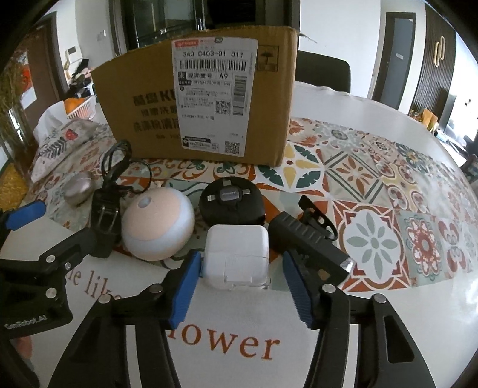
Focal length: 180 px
Is the patterned tablecloth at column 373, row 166 nearer to the camera than the white charger cube, or the other way round?
white charger cube

Of the two, the black round gadget and the pink round mouse, which is closest to the camera?
pink round mouse

Confirm or deny: the white charger cube is wider than 2 cm. (yes/no)
Yes.

Measure how far the black round gadget at column 230, row 198 and the patterned tablecloth are from each other. In cm, please. Leave out the unit.
22.0

Give the 3D distance separating the white charger cube at column 235, row 257 and the pink round mouse at column 156, row 227. In cm, please. Leave out the unit.
6.5

